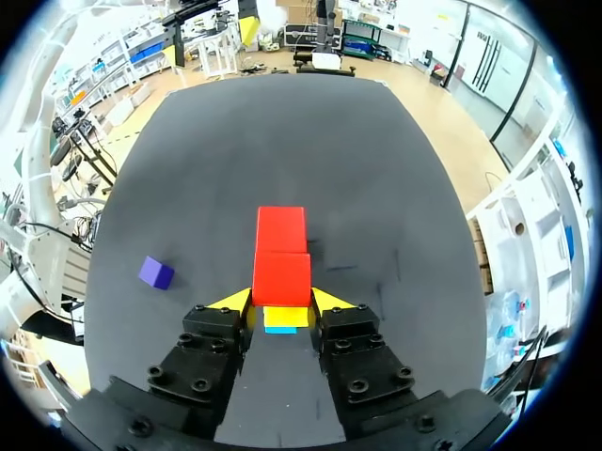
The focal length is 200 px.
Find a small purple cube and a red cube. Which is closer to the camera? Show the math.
Small purple cube: at (157, 274), depth ≈ 18.7 cm
Red cube: at (280, 274), depth ≈ 9.9 cm
Compare the depths: 9.9 < 18.7
Closer to the camera: red cube
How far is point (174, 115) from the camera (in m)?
0.383
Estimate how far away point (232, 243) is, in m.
0.238
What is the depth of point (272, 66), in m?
2.221
